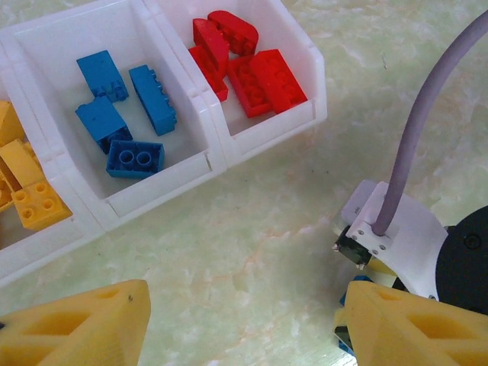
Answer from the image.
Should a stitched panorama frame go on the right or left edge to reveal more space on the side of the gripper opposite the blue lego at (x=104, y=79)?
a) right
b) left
a
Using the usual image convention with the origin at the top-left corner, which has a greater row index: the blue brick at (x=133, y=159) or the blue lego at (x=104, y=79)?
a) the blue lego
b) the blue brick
b
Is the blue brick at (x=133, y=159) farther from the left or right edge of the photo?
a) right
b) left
a
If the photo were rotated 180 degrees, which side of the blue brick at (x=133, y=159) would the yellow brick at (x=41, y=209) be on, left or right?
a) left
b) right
b
